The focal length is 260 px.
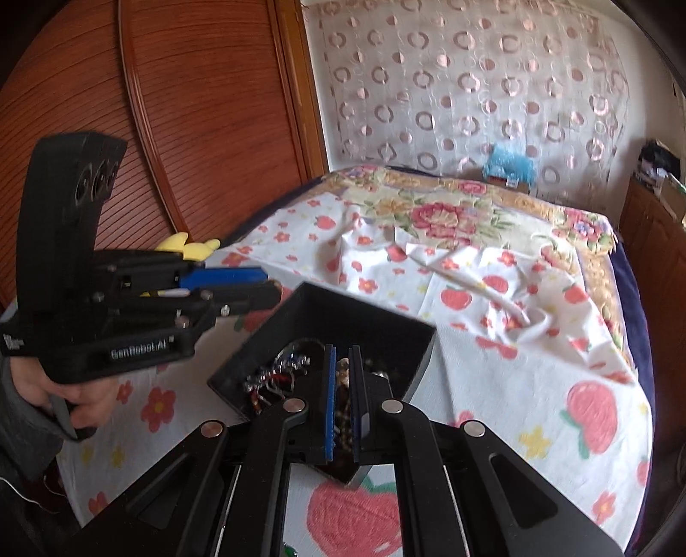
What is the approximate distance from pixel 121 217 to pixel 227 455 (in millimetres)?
913

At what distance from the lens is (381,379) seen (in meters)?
0.097

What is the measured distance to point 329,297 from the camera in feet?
0.743

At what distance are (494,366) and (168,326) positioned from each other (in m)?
0.247

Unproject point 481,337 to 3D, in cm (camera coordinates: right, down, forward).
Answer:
(13.7, 4.8, 23.1)

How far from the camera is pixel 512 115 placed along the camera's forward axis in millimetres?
1191

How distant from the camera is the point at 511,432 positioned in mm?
157

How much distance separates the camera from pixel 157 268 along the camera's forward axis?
140 mm

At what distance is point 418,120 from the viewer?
157.4 centimetres

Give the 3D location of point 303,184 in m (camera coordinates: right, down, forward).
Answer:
(-0.198, -0.540, 1.278)

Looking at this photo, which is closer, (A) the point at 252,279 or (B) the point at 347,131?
(A) the point at 252,279

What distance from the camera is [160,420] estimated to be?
20.4 centimetres

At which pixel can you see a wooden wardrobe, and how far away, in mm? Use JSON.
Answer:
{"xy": [172, 128], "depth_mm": 621}

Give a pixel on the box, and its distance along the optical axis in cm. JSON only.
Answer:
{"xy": [386, 319], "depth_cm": 20.0}

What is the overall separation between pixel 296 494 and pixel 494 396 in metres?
0.180

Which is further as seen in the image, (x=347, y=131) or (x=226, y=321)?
(x=347, y=131)

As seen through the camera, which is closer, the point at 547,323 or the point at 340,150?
the point at 547,323

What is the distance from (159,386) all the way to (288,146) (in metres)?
1.186

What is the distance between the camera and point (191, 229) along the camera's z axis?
829 mm
